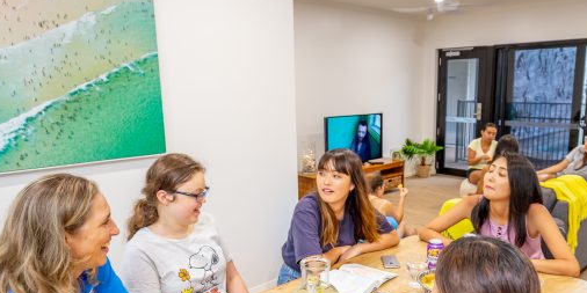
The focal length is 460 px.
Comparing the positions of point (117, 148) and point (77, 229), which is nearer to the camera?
point (77, 229)

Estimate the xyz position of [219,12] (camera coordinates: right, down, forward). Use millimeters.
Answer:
(-416, -779, 2793)

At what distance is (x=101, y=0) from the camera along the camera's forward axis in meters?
2.35

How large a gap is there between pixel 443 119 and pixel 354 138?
1.94 m

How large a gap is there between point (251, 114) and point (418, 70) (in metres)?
4.95

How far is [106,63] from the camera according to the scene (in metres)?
2.38

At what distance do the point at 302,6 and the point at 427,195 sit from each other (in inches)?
113

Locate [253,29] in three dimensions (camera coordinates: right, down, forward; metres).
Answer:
(-0.24, -0.72, 2.95)

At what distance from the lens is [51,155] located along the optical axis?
89.2 inches

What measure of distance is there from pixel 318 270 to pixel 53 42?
1.70m

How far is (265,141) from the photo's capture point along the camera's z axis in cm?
307

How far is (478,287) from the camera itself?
0.76 metres

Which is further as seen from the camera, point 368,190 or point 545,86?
point 545,86

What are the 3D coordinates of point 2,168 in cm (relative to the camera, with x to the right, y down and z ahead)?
(-126, 10, 215)

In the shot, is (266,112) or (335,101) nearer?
(266,112)

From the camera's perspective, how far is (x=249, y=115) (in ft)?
9.75

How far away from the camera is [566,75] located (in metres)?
5.70

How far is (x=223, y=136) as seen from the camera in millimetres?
2854

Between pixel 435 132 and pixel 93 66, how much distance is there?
597 cm

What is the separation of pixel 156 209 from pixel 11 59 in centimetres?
100

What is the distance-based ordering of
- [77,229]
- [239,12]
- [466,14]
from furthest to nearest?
[466,14], [239,12], [77,229]

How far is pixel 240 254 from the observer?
3000 mm

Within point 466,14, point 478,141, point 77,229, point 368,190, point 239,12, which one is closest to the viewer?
point 77,229
